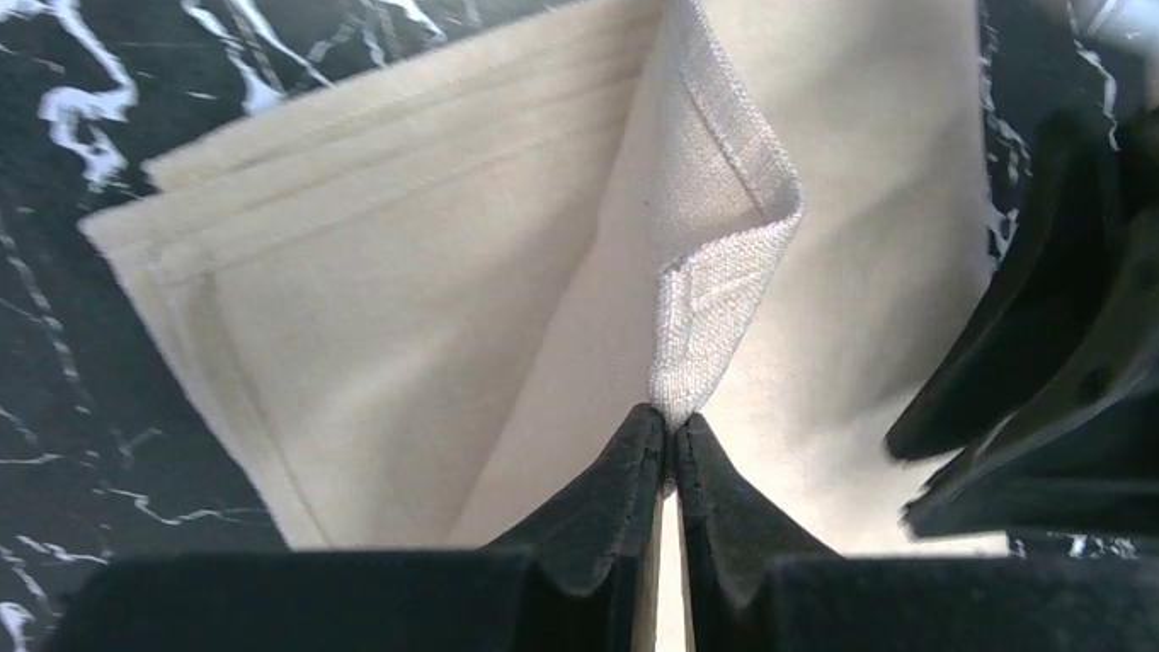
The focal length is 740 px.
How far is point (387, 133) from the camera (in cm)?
19.6
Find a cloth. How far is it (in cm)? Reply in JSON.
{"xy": [409, 201], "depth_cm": 20.2}
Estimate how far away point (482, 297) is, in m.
0.22
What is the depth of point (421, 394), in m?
0.22
